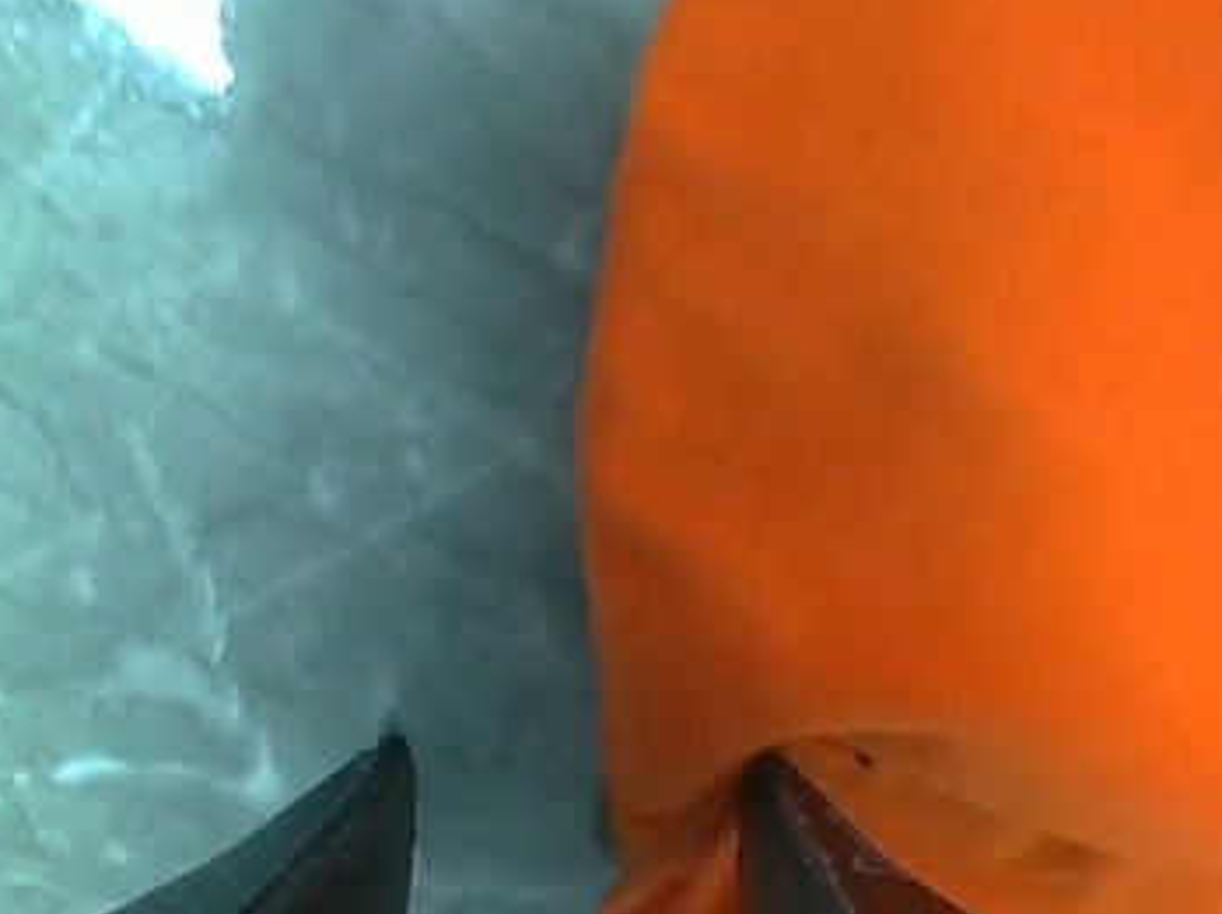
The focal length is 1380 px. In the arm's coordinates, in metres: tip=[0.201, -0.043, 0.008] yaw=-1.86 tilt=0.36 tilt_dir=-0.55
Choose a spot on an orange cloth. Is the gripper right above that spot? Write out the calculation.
Orange cloth: at (1171, 386)
Spot straight below the gripper: (569, 760)
Offset right in the image ~ 0.058 m
Offset up in the image ~ 0.044 m
Image right, in the arm's axes = (cos(yaw), sin(yaw)) = (cos(-1.86), sin(-1.86)) = (-0.285, -0.958)
Image up, in the arm's axes = (-sin(yaw), cos(yaw)) = (0.958, -0.285)
Move = offset right * image right + offset up * image up = 0.058 * (-0.285, -0.958) + 0.044 * (0.958, -0.285) = (0.026, -0.068) m
Goal = tip + move = (0.201, -0.043) + (0.026, -0.068) = (0.227, -0.111) m
Length of the move = sqrt(0.026**2 + (-0.068)**2) = 0.073 m
Lined up (within 0.02 m)? 0.073 >= 0.02, so no
